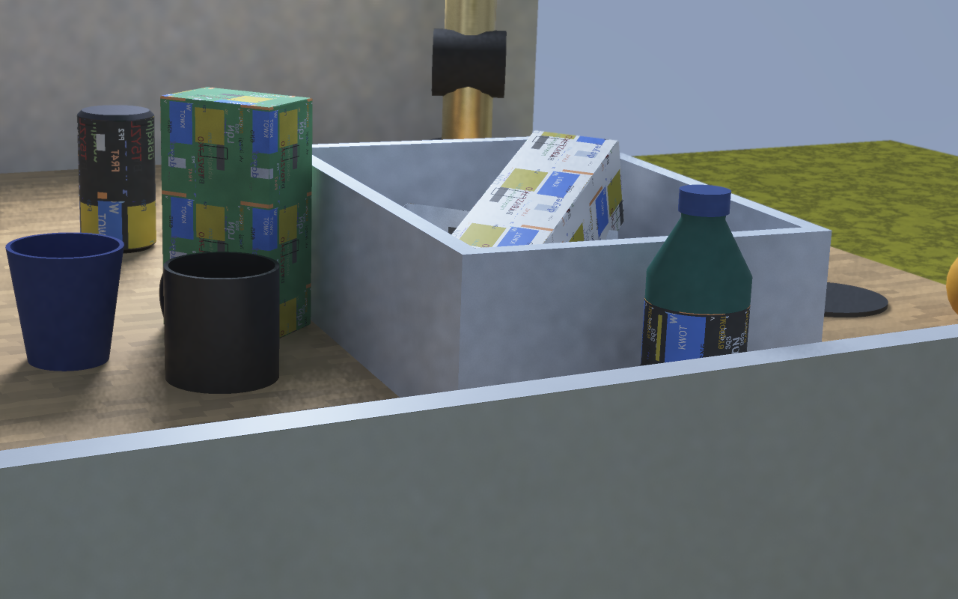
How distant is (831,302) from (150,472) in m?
0.80

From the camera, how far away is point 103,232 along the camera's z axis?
1.44m

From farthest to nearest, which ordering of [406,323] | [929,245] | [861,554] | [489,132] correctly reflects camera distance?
[929,245], [489,132], [406,323], [861,554]

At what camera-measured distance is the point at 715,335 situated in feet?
3.13

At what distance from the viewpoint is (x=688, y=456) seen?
2.704 feet

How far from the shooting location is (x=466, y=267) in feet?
3.21

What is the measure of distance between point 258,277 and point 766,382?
15.04 inches

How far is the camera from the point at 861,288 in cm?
140.5

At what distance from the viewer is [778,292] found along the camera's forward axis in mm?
1072

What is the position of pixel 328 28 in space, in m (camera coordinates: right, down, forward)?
(-0.175, -0.314, 1.917)

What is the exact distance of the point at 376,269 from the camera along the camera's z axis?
3.674ft

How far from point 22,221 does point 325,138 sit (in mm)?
476

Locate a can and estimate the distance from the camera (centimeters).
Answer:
(117, 174), 142.9 centimeters

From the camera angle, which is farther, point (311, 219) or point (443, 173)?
point (443, 173)

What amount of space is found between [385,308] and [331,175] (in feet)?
0.46

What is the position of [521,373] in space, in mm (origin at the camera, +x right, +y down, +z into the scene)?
(26, 45, 1012)

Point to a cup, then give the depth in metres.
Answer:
(66, 297), 1.103 metres

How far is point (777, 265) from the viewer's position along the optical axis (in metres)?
1.07

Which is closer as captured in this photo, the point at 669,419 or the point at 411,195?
the point at 669,419
